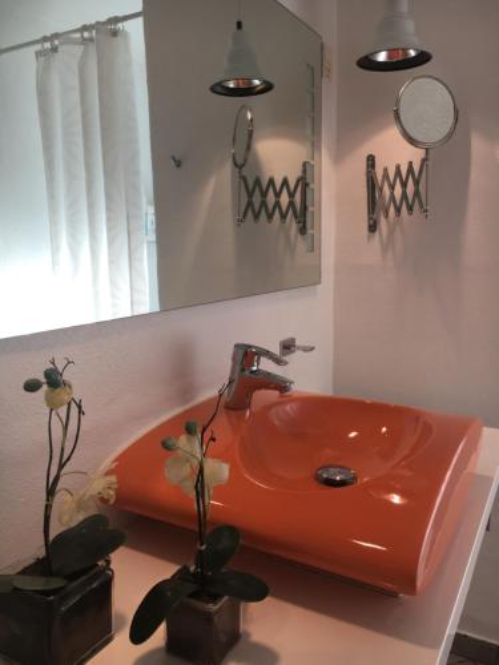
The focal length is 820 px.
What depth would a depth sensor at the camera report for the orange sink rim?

1.10 m

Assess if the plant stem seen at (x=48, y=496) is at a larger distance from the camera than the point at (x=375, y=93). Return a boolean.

false

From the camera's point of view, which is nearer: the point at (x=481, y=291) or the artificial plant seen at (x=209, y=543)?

the artificial plant seen at (x=209, y=543)

